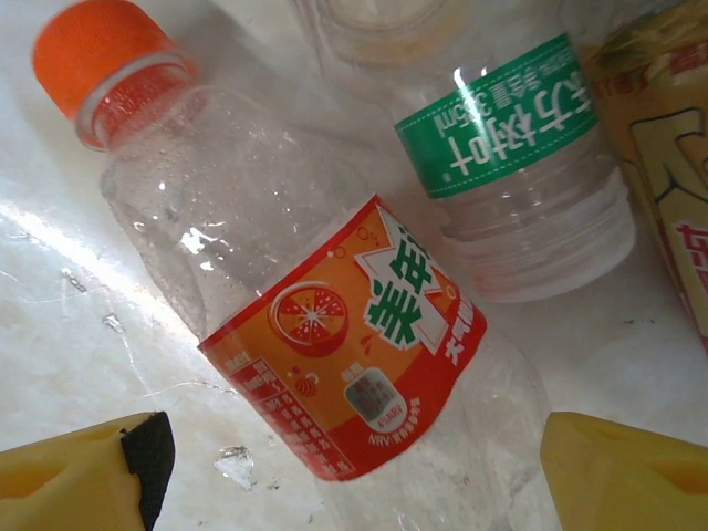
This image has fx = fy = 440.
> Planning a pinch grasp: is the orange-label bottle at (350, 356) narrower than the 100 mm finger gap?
yes
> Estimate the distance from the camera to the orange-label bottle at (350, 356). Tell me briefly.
Looks like 80 mm.
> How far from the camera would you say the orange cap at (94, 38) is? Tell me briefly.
About 90 mm from the camera.
